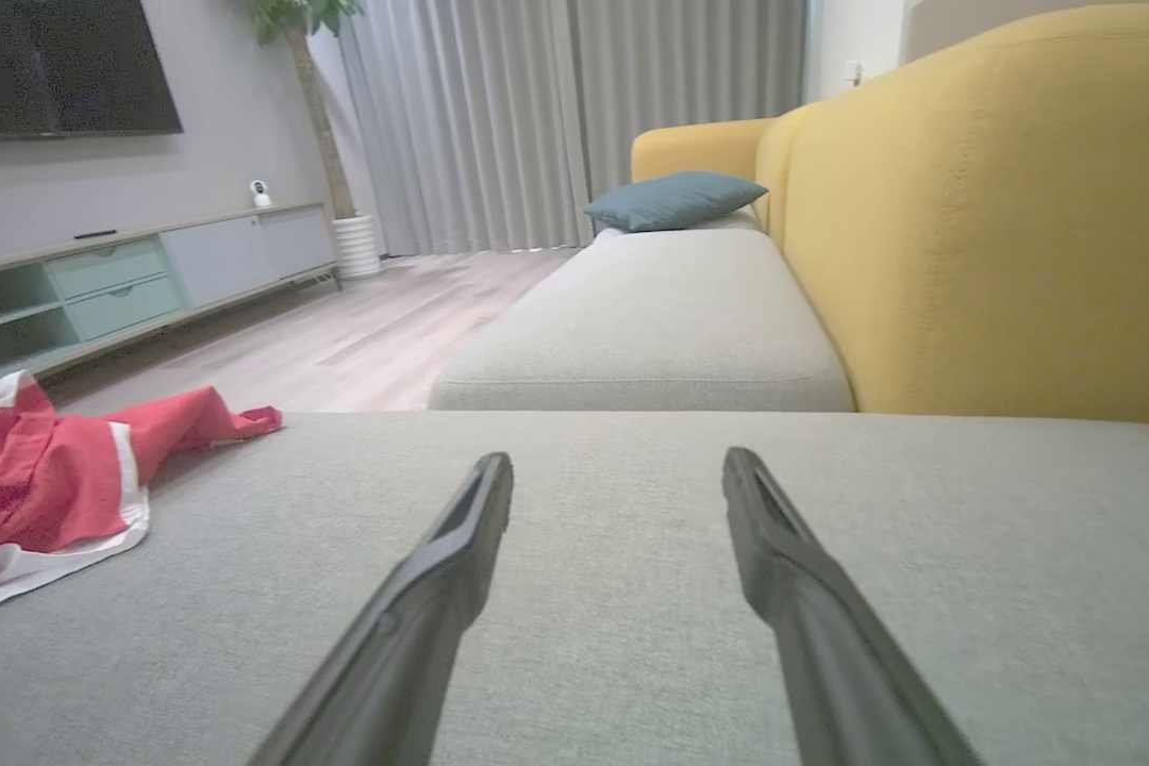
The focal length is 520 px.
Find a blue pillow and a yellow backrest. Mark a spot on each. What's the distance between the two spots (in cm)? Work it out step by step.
Blue pillow: pixel (678, 200), depth ≈ 163.0 cm
Yellow backrest: pixel (1037, 187), depth ≈ 42.6 cm
Offset in the image plane ≈ 52.5 cm
Depth offset = 163.0 - 42.6 = 120.4 cm
Distance = sqrt(offset in the image plane^2 + depth offset^2) = sqrt(52.5^2 + 120.4^2) = 131.3 cm
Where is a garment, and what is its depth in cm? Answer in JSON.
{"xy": [39, 509], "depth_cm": 34.3}
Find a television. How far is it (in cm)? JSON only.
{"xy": [44, 65], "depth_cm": 179.9}
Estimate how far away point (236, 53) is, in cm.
268.2
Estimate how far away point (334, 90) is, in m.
3.442
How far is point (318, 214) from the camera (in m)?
2.880
